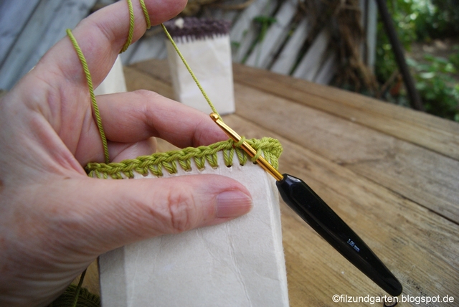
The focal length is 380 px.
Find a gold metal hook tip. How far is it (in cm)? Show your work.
Location: (247, 147)
Edge pixels: (210, 113), (281, 179)
Size in pixels = sqrt((281 - 210)**2 + (179 - 113)**2) = 97 px
Real size ~ 3.7 cm
Distance = focal length * real size / size in pixels = 380 * 3.7 / 97 = 14.5 cm
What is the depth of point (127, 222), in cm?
12.9
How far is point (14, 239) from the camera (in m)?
0.122
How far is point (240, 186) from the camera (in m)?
0.144
